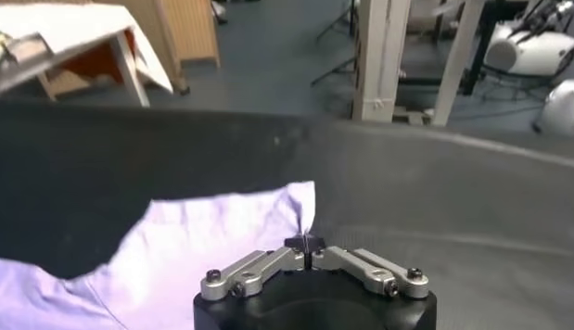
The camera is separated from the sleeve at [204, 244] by 10.3 inches.
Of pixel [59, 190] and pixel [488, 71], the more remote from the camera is pixel [488, 71].
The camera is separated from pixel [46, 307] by 8.2 inches.
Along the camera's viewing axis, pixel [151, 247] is 9.6 inches out.
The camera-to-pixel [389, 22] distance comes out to 36.1 inches.
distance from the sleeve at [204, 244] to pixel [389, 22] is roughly 35.5 inches
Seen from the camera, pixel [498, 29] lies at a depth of 82.4 inches.
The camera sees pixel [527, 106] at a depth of 72.4 inches.
